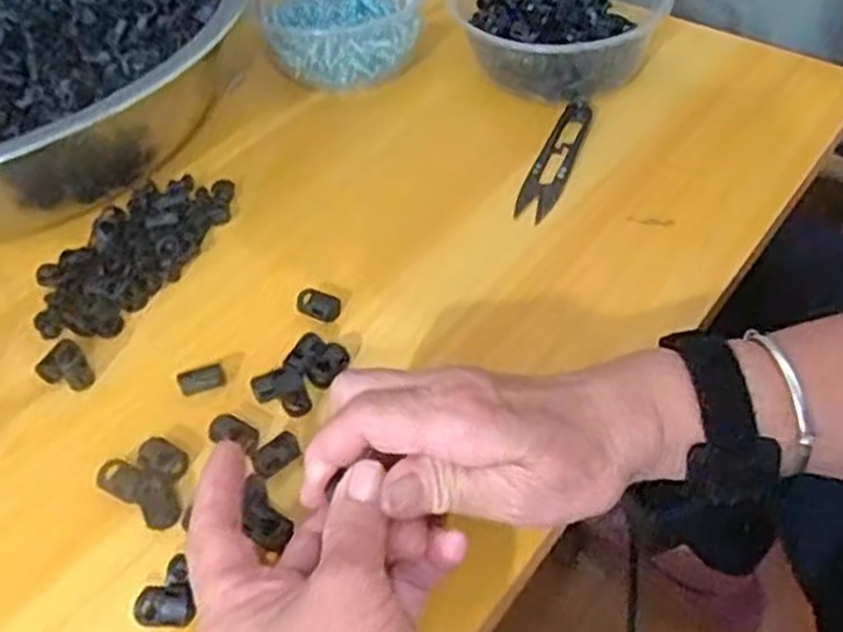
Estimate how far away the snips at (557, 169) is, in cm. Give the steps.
Endpoints: (578, 99), (517, 219)
Real size ≈ 7.9 cm
Size in the image = √((578 - 517)² + (219 - 99)²) = 135 px
Focal length ≈ 850 px
Distance = focal length · real size / size in the image = 850 · 7.9 / 135 = 49.7 cm
